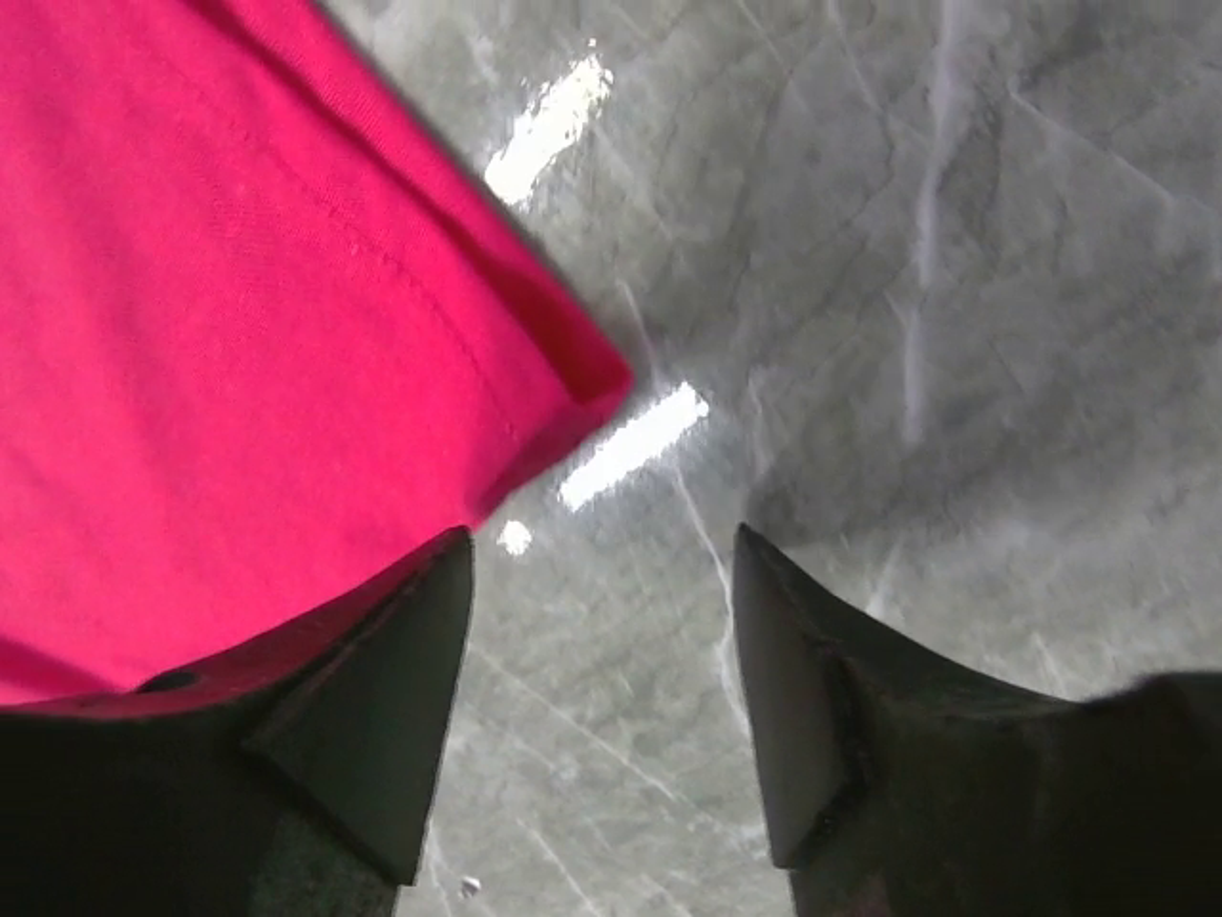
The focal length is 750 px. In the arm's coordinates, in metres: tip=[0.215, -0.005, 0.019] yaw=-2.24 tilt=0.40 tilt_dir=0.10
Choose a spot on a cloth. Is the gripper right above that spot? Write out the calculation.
Cloth: at (291, 354)
Where the gripper would land: (616, 514)
Offset right in the image: about -0.070 m
Offset up in the image: about 0.030 m
Image right, in the arm's axes = (cos(yaw), sin(yaw)) = (cos(-2.24), sin(-2.24)) = (-0.620, -0.784)
Image up, in the arm's axes = (-sin(yaw), cos(yaw)) = (0.784, -0.620)
Move = offset right * image right + offset up * image up = -0.070 * (-0.620, -0.784) + 0.030 * (0.784, -0.620) = (0.067, 0.036) m
Goal = tip + move = (0.215, -0.005) + (0.067, 0.036) = (0.282, 0.031) m
Distance to move = sqrt(0.067^2 + 0.036^2) = 0.076 m
Lined up (within 0.02 m)? 0.076 >= 0.02, so no
